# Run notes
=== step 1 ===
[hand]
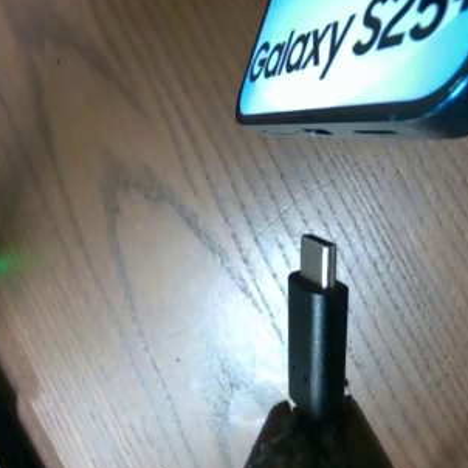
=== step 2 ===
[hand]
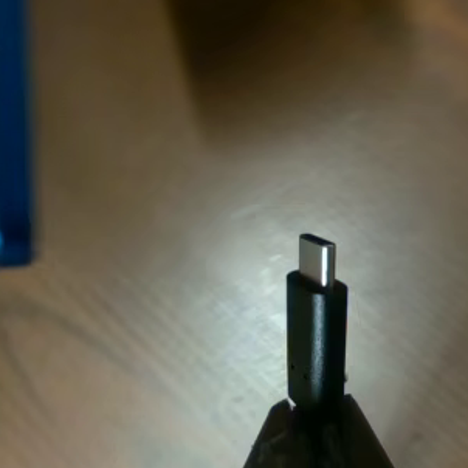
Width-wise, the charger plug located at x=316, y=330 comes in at 1.0 centimeters.
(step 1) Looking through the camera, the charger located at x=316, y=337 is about 8.6 centimeters away.
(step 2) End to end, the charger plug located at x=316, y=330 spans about 2.9 centimeters.
